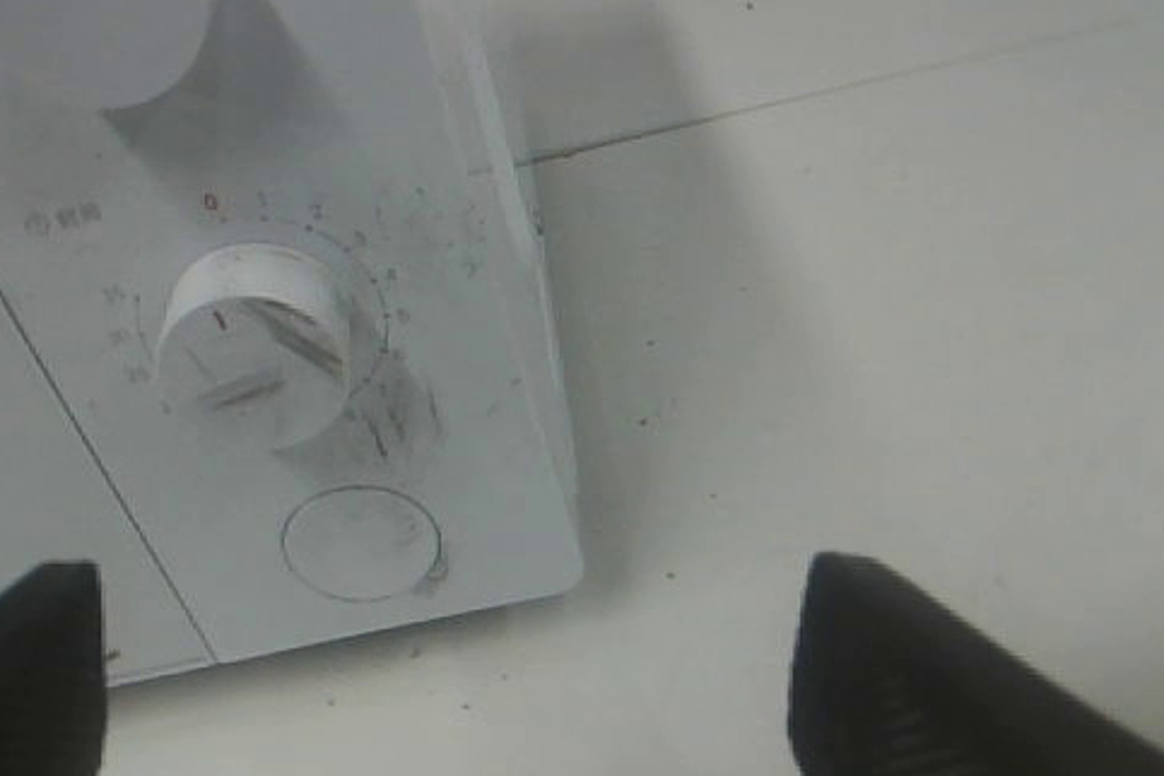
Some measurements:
Q: Planning a pinch grasp on the round button near x=365, y=543: how wide is it? I need it in millimeters.
A: Looks like 35 millimeters.
Q: How far is the round button near x=365, y=543 from where the picture was taken? I need it in millimeters.
A: Approximately 272 millimeters.
